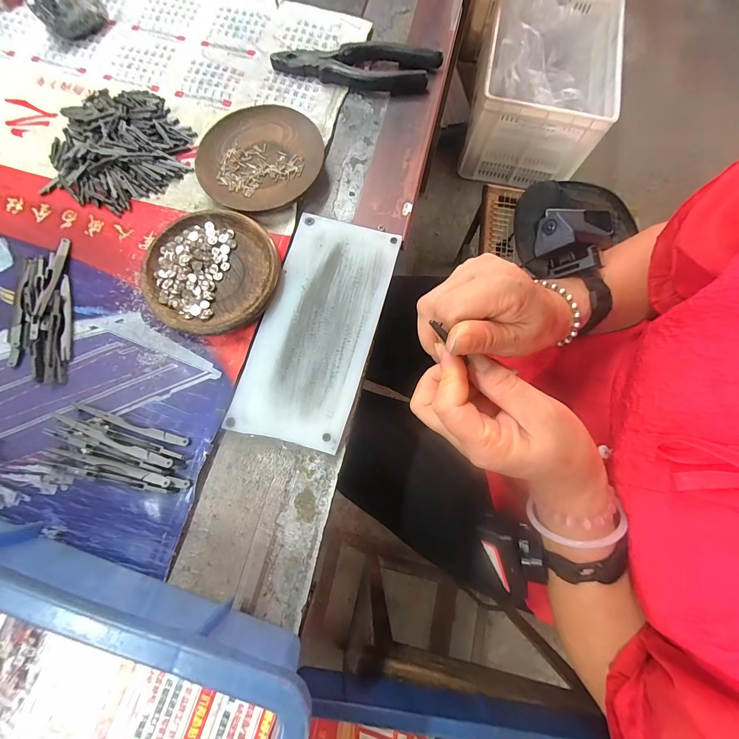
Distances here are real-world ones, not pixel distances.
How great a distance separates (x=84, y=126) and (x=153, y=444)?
1.063 ft

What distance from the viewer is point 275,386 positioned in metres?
0.264

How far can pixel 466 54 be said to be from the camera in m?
1.235

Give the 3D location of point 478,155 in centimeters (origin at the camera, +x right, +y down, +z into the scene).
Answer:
(33.1, -65.3, 100.7)

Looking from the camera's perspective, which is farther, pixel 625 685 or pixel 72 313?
pixel 72 313

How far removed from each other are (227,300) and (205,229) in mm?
70

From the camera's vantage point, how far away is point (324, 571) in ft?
2.641

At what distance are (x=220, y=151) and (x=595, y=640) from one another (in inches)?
20.40

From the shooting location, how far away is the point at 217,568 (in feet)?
0.794

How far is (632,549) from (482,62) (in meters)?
1.398

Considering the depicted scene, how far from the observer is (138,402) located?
269 millimetres

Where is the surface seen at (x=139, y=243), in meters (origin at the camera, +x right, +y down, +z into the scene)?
(-0.210, -0.115, 0.302)

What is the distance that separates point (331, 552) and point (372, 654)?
462 mm

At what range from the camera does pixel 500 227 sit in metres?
0.716

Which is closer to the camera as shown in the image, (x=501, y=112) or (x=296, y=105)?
(x=296, y=105)

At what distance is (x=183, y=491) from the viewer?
0.826 feet

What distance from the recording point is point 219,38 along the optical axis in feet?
1.191

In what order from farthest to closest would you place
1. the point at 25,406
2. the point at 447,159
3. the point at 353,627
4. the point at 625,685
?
the point at 447,159
the point at 353,627
the point at 25,406
the point at 625,685

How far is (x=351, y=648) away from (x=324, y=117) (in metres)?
0.973

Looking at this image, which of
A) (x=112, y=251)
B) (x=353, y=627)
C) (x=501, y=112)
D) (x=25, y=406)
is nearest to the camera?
(x=25, y=406)

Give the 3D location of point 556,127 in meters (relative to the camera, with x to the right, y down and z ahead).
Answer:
(0.498, -0.644, 0.879)

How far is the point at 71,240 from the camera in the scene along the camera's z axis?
11.97 inches
